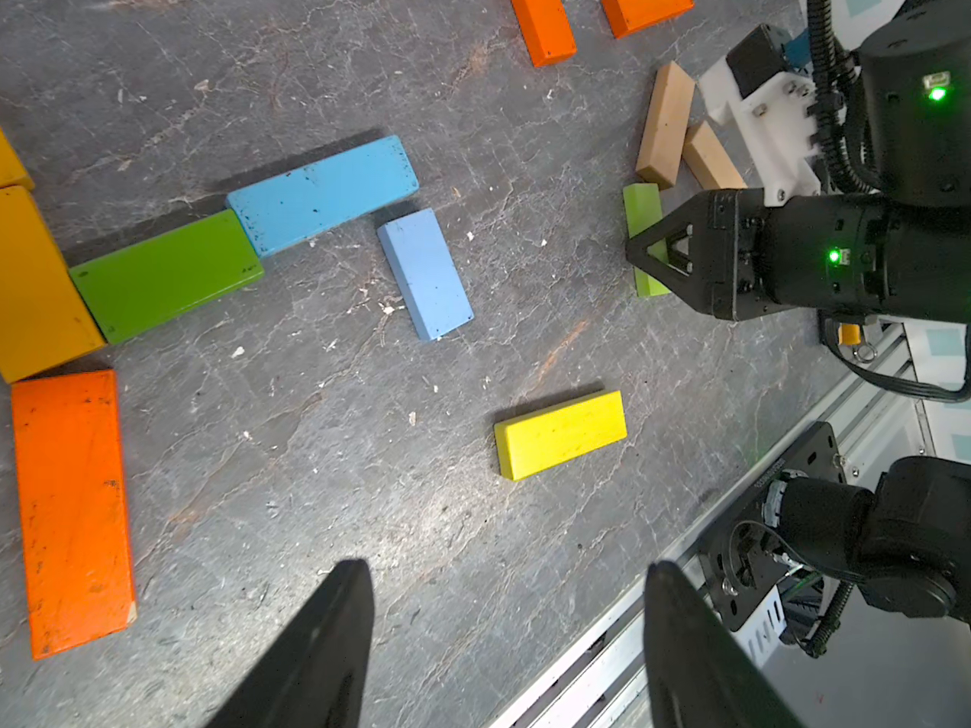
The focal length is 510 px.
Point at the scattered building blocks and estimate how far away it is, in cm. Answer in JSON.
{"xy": [324, 194], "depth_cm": 23.9}
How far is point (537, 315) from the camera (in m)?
0.32
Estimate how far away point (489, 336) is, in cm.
29.5
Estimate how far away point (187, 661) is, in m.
0.21
